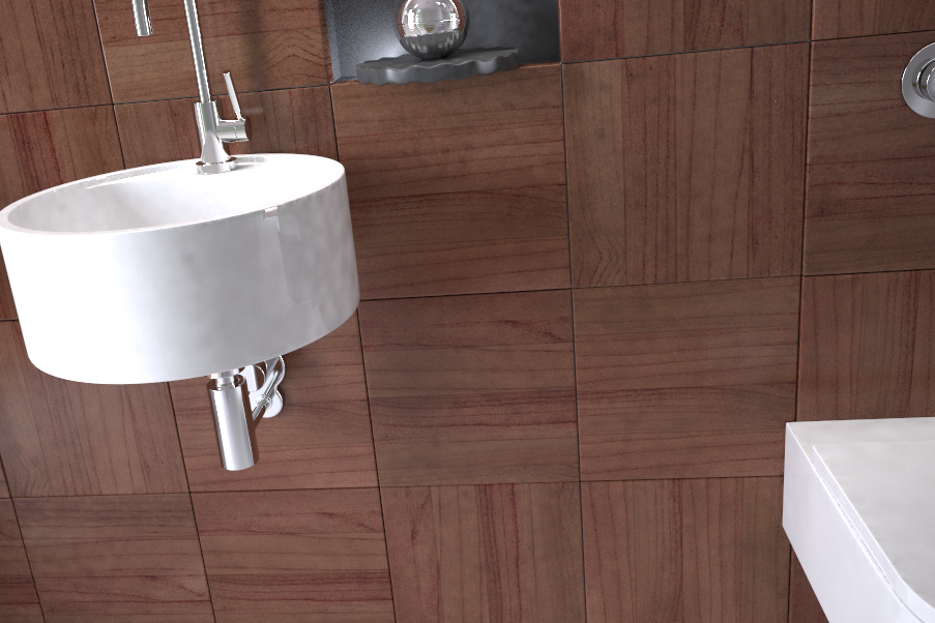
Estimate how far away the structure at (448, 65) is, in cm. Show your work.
Edge pixels: (355, 73), (518, 61)
Real size: about 22.1 cm
Apparent size = sqrt((518 - 355)^2 + (73 - 61)^2) = 163 px
Focal length: about 920 px
Depth = focal length * real size / apparent size = 920 * 22.1 / 163 = 124.7 cm
